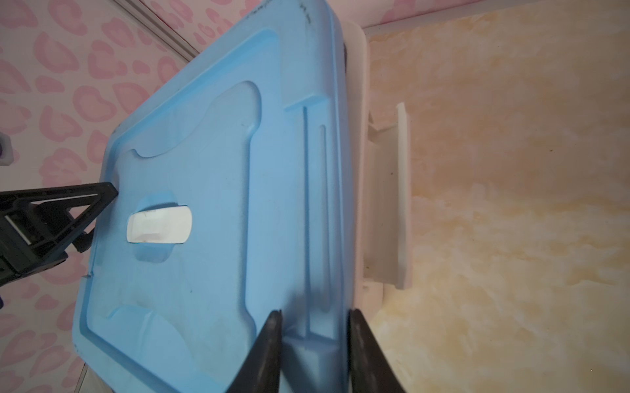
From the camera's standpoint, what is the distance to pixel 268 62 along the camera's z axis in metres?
0.122

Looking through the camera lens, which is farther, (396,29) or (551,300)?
(396,29)

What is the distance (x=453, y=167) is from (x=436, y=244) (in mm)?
84

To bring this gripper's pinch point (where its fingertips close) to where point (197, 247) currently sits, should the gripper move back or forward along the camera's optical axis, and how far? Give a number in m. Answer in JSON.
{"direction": "forward", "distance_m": 0.040}

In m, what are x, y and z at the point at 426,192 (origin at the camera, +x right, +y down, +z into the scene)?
(0.132, -0.005, 0.258)

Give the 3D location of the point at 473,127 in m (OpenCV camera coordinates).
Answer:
(0.180, -0.074, 0.248)

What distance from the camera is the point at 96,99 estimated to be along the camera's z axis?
1.642ft

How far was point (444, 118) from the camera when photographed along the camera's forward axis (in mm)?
268

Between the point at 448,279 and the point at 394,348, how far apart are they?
91mm

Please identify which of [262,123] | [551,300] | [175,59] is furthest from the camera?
[175,59]

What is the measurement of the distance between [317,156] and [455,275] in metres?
0.213

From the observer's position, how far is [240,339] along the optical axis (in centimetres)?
10.3

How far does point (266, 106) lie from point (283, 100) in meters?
0.016

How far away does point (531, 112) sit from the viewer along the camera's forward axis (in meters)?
0.223

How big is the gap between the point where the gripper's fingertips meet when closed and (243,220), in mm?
56

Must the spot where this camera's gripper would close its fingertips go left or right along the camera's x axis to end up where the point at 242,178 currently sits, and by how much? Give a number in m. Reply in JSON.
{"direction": "left", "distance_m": 0.037}

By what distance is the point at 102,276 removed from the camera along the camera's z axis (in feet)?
0.740

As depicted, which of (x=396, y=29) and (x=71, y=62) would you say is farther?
(x=71, y=62)

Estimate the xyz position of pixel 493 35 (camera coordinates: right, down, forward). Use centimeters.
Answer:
(21.5, -18.1, 26.2)

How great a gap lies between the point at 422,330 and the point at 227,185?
0.236 m

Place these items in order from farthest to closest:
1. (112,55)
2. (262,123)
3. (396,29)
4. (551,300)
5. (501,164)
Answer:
(112,55)
(396,29)
(501,164)
(551,300)
(262,123)

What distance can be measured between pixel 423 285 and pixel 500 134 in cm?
17.1

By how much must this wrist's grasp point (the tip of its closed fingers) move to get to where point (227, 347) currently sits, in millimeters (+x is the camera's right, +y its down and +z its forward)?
(-40, 18, 12)

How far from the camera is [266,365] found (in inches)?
2.57

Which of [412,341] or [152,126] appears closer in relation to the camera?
[152,126]

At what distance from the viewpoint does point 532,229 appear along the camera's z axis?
0.202 m

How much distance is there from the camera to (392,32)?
0.338 meters
